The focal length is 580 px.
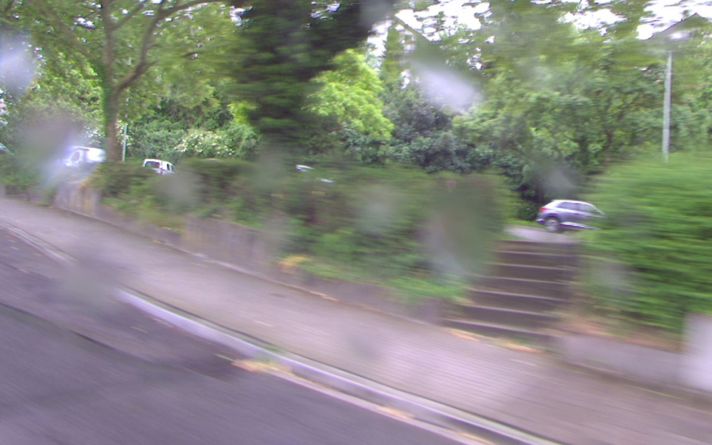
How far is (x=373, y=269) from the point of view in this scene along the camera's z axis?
7955 millimetres

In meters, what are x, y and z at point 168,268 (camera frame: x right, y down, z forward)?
(-2.85, 0.67, 9.19)

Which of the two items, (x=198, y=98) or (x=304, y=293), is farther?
(x=198, y=98)

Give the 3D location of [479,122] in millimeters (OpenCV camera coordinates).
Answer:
(6963, -5420, 32151)

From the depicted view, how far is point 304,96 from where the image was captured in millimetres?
9973

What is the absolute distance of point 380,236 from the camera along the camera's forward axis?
781 centimetres

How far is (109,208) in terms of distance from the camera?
1489 cm

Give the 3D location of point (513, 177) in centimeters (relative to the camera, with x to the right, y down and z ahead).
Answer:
(1280, -356, 4631)

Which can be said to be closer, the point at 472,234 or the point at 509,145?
the point at 472,234

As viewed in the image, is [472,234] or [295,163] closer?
[472,234]

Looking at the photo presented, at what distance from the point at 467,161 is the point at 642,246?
138 feet

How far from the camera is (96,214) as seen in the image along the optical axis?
15565mm

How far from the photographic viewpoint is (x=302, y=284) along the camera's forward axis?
27.8 ft

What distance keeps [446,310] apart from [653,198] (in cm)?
273

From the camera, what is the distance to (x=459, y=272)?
8.05 metres

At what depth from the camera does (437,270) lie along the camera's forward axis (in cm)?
764

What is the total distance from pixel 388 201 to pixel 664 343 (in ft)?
12.2

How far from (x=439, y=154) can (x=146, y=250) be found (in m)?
37.4

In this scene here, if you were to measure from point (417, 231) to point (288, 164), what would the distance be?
366cm

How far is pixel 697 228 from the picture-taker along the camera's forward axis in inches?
222

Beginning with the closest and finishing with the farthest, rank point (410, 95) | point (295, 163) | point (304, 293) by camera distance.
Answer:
point (304, 293) → point (295, 163) → point (410, 95)

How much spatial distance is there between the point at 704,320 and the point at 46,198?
58.7 feet

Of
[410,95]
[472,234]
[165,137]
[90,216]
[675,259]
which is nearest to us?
[675,259]
